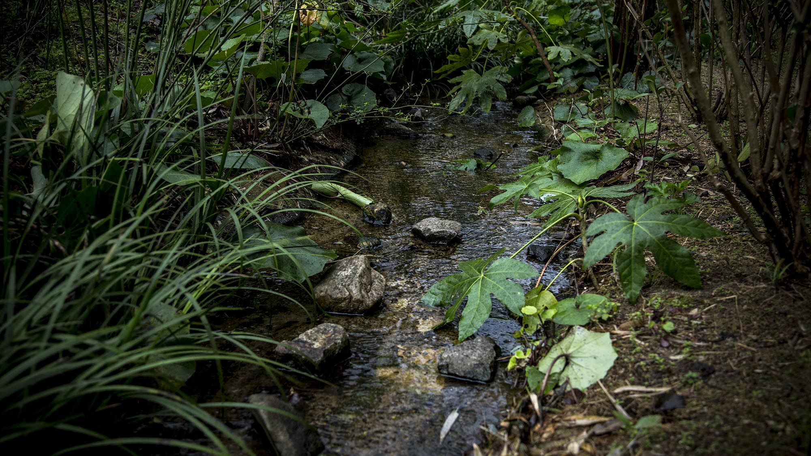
(1) How far does the camera sit from the rock in water at (286, 427) in centimeters?
Solution: That's 126 centimeters.
(2) How much distance lies between the palmate leaf at (649, 238) and the spot at pixel (616, 371), point to point in centimeters?
Solution: Straight line: 34 centimeters.
(3) how far is the rock in water at (286, 427) from the large gray rock at (318, 345) in real life
Report lengths in centimeters.
Solution: roughly 29 centimeters
(4) What's the distance to the large gray rock at (318, 345) from the camera position in centimeters?
Solution: 151 centimeters or so.
(5) Say the depth of the palmate leaf at (649, 238). Report lengths in centimeters.
Solution: Approximately 145 centimeters.
(6) Give me the range from the camera to the spot at pixel (616, 371). Report lengths in centimeters.
Solution: Estimated at 134 centimeters.
(7) Say the depth of the spot at pixel (642, 355). Report lengths in centimeters.
Solution: Roughly 135 centimeters from the viewpoint.
(8) Straight-line distance, the spot at pixel (799, 361) to the spot at pixel (642, 355) in centimeters?
Solution: My estimate is 30 centimeters.
